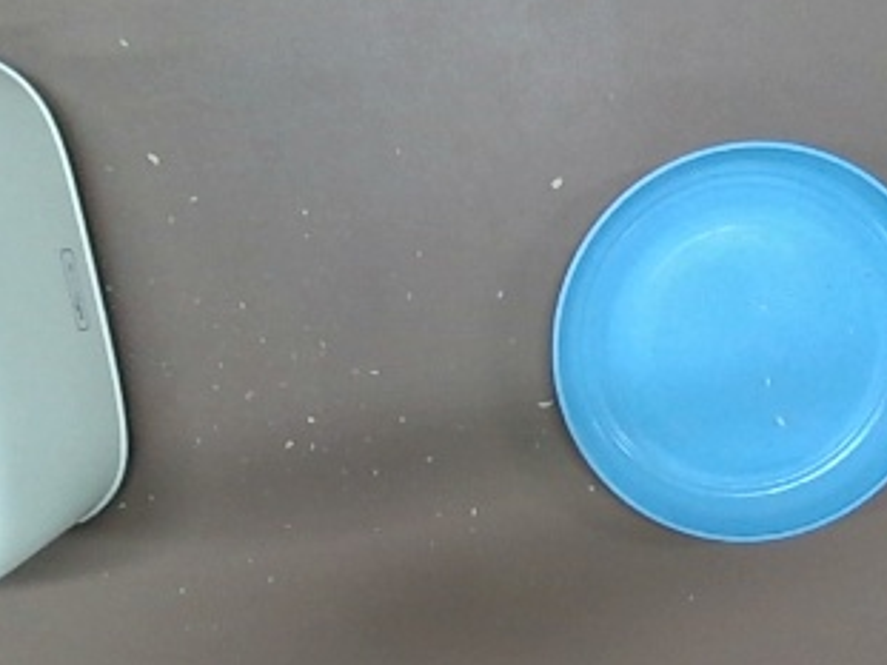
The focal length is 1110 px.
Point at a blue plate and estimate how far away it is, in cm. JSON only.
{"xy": [754, 323], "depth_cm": 56.0}
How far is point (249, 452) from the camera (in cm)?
56.7
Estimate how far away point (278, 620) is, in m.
0.586
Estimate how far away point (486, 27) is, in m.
0.532
